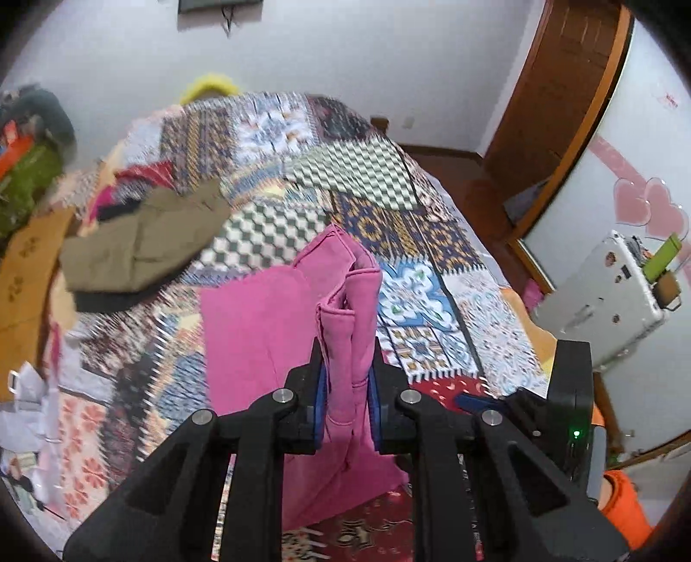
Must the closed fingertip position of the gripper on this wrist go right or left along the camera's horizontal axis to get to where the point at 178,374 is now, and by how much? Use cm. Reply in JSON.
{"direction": "left", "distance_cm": 15.8}

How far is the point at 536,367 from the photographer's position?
29.9cm

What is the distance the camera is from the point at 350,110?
0.60m

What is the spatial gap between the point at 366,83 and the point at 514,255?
1.33 metres

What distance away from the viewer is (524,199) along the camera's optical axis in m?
1.40

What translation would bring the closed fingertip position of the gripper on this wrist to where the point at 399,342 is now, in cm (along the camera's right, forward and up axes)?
(5.8, 15.1, -3.5)

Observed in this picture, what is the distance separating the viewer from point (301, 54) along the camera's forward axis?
1.01 m

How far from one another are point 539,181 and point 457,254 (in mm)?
1717

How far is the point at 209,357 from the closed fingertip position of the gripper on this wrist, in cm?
14.8

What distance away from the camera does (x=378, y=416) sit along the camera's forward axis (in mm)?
74

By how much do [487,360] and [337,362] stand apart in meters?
0.31

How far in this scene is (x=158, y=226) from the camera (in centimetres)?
35.9

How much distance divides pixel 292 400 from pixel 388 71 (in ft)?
5.73

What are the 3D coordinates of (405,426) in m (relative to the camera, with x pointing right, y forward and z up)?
(0.017, 0.069, -0.044)

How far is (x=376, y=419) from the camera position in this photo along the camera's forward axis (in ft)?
0.24

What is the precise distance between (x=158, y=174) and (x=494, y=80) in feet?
7.41

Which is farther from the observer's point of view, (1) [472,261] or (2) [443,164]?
(2) [443,164]

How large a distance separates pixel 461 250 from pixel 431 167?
1563 mm

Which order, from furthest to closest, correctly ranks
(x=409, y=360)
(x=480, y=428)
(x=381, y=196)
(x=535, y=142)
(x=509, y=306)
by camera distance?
1. (x=535, y=142)
2. (x=381, y=196)
3. (x=509, y=306)
4. (x=409, y=360)
5. (x=480, y=428)

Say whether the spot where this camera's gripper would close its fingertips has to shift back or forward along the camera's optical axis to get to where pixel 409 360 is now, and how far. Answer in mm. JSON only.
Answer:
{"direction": "forward", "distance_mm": 132}

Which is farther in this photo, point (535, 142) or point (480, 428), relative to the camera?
point (535, 142)

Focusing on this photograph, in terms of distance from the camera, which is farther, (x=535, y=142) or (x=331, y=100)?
(x=535, y=142)

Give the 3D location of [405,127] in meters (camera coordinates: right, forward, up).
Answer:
(0.419, 1.645, 1.069)

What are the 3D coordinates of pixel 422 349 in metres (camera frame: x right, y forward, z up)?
(0.084, 0.281, -0.079)

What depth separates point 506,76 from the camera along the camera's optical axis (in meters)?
1.37

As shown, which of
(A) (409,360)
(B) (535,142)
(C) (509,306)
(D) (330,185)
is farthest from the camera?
(B) (535,142)

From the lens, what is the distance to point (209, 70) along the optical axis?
883mm
